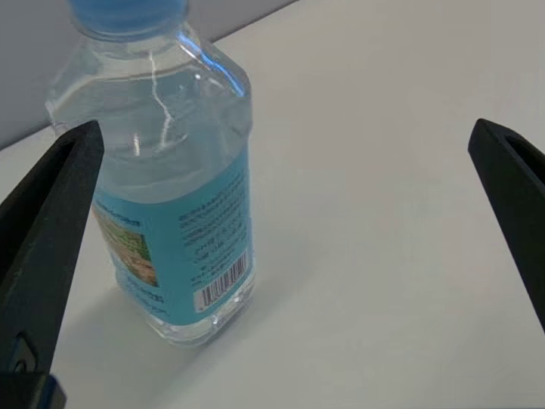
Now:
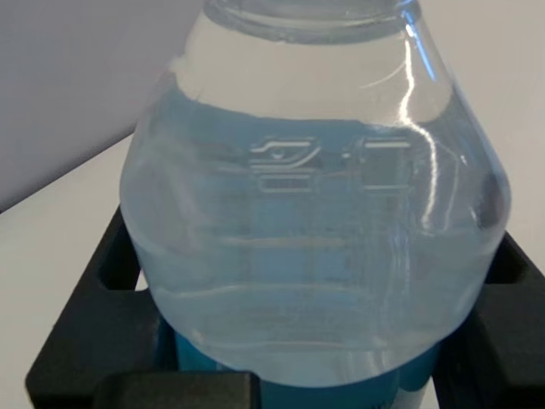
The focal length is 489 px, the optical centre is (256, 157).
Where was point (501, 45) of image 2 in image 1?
hidden
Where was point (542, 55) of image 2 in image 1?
hidden
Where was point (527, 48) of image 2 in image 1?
hidden
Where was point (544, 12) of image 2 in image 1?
[296, 145]
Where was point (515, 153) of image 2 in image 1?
out of view
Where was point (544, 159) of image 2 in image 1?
out of view
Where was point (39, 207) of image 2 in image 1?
out of view
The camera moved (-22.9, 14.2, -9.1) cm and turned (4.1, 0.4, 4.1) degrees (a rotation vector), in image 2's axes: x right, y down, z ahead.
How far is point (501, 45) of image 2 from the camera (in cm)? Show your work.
Same point in image 1: hidden, so can't triangulate
Estimated depth ~ 38.6 cm
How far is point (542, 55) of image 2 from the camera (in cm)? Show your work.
Same point in image 1: hidden, so can't triangulate
Estimated depth ~ 37.1 cm
